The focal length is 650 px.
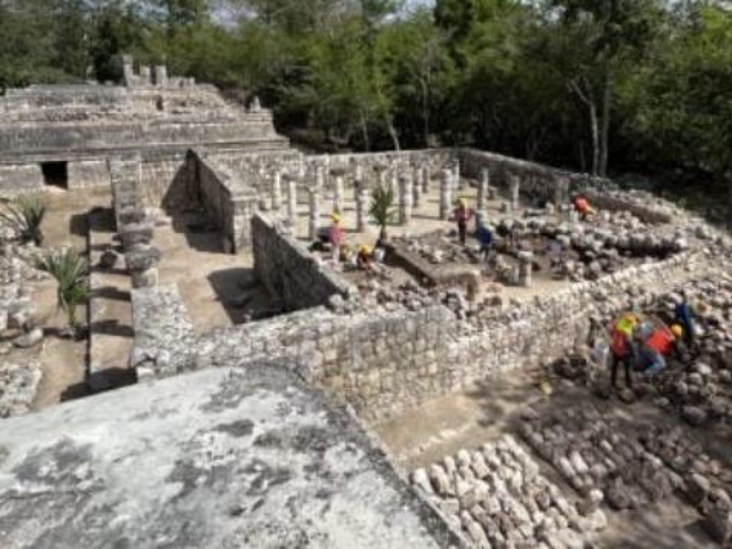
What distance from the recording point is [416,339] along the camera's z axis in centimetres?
734

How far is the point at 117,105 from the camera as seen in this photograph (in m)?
28.4

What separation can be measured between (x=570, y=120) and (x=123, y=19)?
37.7 m

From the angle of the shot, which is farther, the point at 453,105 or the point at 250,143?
the point at 453,105

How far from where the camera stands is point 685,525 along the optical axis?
575 centimetres

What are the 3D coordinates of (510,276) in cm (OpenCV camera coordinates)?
(253, 4, 1121)

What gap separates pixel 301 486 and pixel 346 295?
17.5 feet

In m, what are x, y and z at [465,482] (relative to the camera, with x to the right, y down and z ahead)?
(0.97, 2.02, 6.26)

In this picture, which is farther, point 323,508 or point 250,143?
point 250,143

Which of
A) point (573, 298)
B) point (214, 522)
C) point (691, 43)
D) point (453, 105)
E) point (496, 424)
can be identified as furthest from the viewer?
point (453, 105)

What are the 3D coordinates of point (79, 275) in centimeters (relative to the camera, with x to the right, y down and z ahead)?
(-493, 1, 1155)

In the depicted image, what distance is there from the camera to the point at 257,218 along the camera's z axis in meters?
12.1

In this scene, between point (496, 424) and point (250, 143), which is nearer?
point (496, 424)

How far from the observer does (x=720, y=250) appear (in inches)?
451

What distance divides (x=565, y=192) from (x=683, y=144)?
6443mm

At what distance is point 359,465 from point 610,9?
57.9ft

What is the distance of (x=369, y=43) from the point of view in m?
29.2

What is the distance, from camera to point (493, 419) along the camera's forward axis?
7.48 m

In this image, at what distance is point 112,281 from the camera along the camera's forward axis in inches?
455

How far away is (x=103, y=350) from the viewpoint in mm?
8785

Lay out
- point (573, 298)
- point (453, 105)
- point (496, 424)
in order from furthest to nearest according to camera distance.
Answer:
point (453, 105) > point (573, 298) > point (496, 424)

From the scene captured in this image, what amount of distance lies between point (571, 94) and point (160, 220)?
14.8 metres

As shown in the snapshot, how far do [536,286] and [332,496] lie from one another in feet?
28.7
